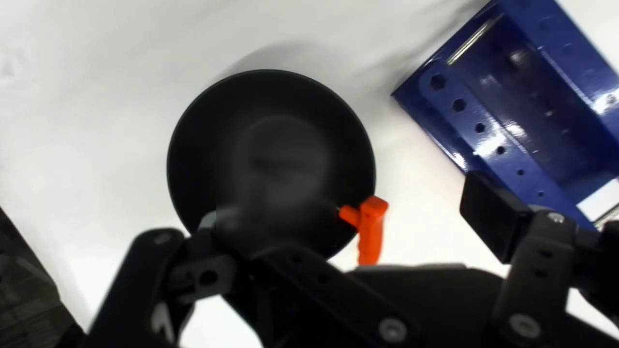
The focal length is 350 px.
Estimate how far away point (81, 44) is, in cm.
38.4
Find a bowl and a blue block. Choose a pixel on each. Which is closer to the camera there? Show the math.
Bowl: at (275, 145), depth ≈ 37.3 cm
Blue block: at (522, 111), depth ≈ 33.1 cm
Comparison: 33.1 < 37.3
Closer to the camera: blue block
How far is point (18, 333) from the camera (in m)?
1.55
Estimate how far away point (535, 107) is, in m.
0.33
